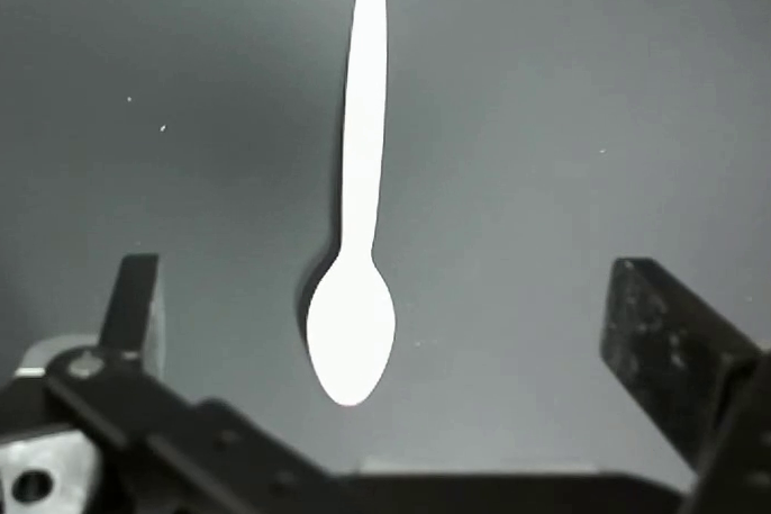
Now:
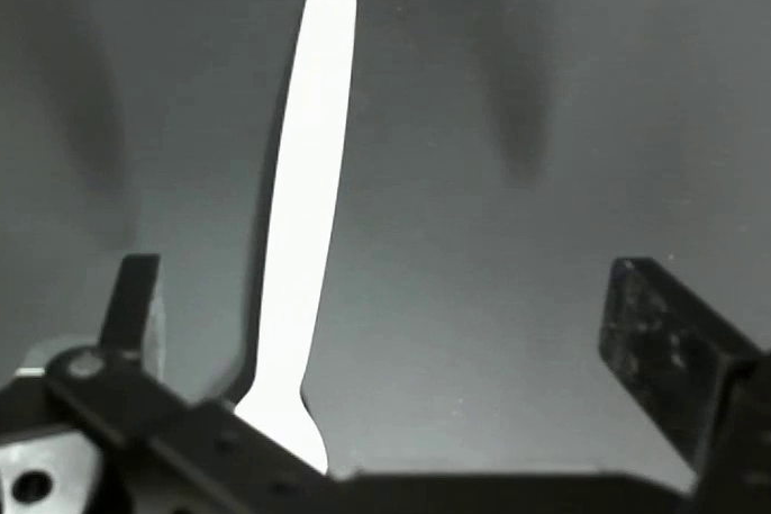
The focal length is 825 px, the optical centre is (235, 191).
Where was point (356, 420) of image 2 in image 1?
[409, 278]
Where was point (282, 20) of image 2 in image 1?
[342, 16]
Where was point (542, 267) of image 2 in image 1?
[519, 162]
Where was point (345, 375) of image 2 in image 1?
[399, 246]
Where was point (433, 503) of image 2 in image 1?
on the gripper
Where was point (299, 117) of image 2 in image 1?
[357, 74]
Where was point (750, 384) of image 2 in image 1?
on the gripper
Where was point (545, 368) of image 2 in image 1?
[530, 232]
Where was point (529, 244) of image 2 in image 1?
[509, 147]
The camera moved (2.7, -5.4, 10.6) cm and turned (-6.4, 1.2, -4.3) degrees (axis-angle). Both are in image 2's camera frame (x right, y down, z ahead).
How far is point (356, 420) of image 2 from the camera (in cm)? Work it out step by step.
Same point in image 1: (409, 278)
Lens distortion: small
Corrected for the turn = (409, 278) rotated by (6.4, -1.2, 4.3) degrees = (386, 197)
Disparity in y = 197 - 420 = -223 px
Pixels from centre = 197 - 191 = 6 px
Depth = (focal length × move down - pixels from centre × move ahead) / disparity = (825 × (-5.4) - 6 × 10.6) / (-223) = (-4455 - 63.6) / (-223) = -4518.6 / (-223) = 20.3 cm
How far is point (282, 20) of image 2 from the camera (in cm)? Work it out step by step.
Same point in image 1: (342, 16)
Lens distortion: small
Corrected for the turn = (342, 16) rotated by (6.4, -1.2, 4.3) degrees = (344, -74)
Disparity in y = -74 - 20 = -94 px
Pixels from centre = -74 - 191 = -265 px
Depth = (focal length × move down - pixels from centre × move ahead) / disparity = (825 × (-5.4) - (-265) × 10.6) / (-94) = (-4455 - (-2809)) / (-94) = -1646 / (-94) = 17.5 cm
